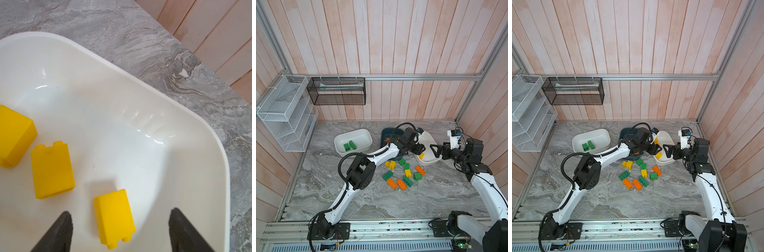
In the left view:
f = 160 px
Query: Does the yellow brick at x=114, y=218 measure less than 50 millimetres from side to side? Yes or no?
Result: yes
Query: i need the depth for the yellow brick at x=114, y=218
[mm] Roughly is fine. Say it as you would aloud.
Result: one hundred fifty-eight millimetres
